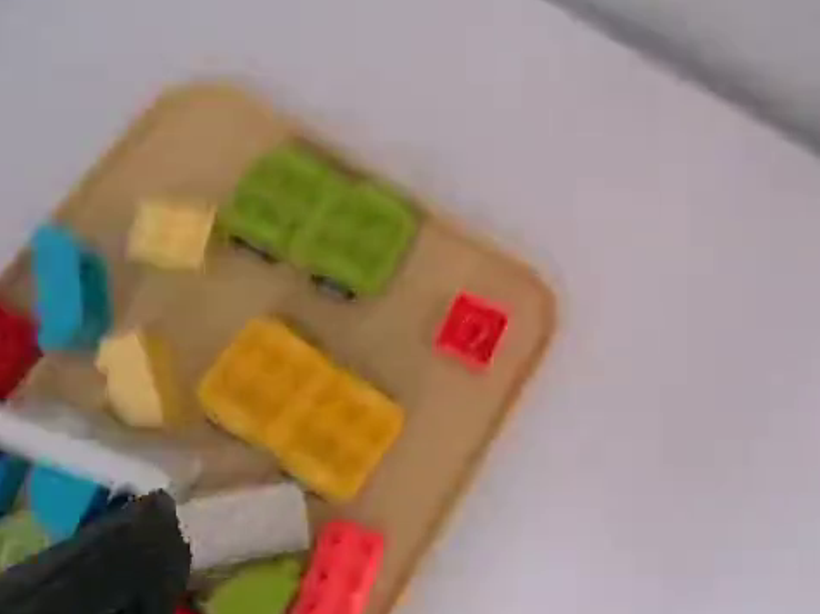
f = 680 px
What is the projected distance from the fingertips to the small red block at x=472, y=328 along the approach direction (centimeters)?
25.1 cm
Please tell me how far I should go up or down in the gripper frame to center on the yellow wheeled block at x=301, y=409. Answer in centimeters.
down 13.7 cm
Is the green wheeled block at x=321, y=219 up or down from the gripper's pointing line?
down
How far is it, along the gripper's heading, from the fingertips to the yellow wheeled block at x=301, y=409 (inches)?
8.2 in
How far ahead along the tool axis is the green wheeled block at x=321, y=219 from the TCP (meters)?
0.283 m
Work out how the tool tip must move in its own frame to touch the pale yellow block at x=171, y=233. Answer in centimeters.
left 18.6 cm, then down 6.7 cm, then forward 27.4 cm
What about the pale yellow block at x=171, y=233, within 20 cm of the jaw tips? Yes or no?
no
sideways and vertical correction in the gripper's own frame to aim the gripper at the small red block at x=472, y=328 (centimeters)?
left 2.0 cm, then down 11.4 cm
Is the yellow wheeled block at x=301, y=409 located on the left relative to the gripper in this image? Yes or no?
yes
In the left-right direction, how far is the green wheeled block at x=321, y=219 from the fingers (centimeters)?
left 10.5 cm
